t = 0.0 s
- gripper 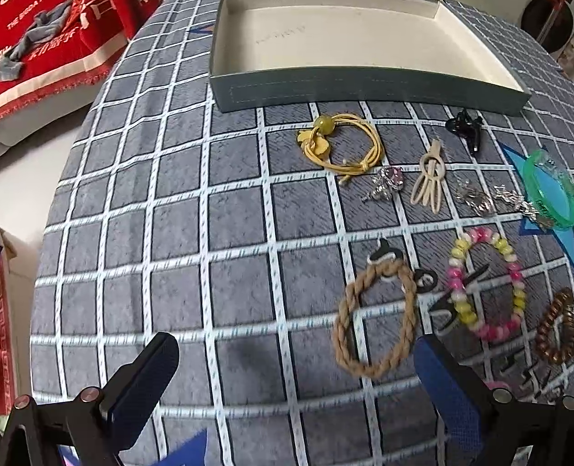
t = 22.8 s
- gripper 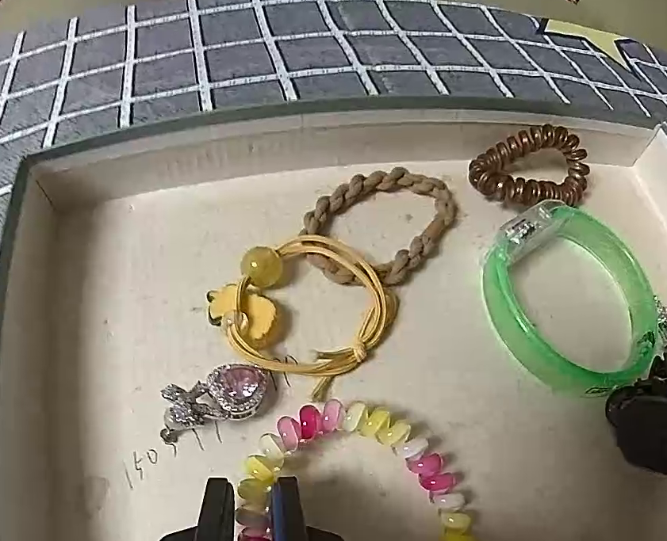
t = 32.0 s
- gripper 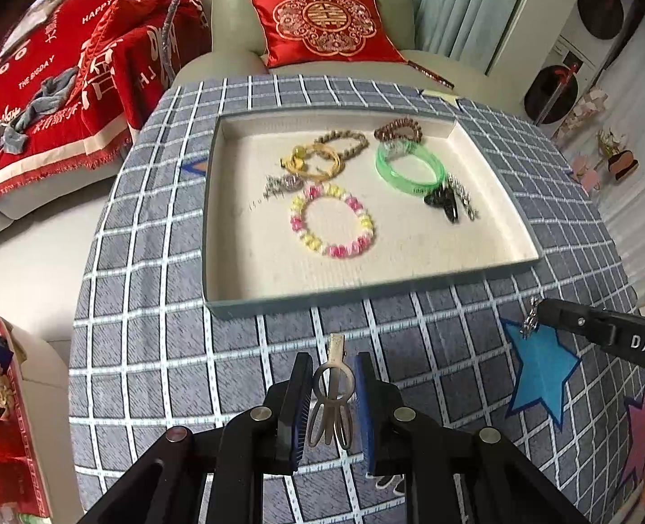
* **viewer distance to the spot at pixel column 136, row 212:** 23.0 cm
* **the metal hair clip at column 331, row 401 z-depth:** 11.6 cm
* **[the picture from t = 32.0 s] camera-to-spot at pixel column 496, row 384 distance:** 18.1 cm
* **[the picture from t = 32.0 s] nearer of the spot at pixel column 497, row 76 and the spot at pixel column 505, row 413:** The spot at pixel column 505, row 413
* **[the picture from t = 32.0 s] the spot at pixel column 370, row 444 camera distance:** 6.7 cm
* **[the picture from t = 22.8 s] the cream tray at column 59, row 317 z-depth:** 15.2 cm
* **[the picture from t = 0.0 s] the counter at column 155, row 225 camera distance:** 16.6 cm
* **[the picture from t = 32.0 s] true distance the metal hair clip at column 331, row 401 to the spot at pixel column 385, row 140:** 27.9 cm
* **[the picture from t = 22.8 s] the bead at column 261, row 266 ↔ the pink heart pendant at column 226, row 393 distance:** 4.3 cm
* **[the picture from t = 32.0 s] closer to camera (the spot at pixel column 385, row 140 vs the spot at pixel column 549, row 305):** The spot at pixel column 549, row 305
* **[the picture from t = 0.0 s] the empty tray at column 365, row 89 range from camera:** 18.7 cm
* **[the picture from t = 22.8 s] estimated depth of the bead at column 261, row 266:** 15.7 cm
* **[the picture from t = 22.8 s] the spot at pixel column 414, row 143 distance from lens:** 19.6 cm
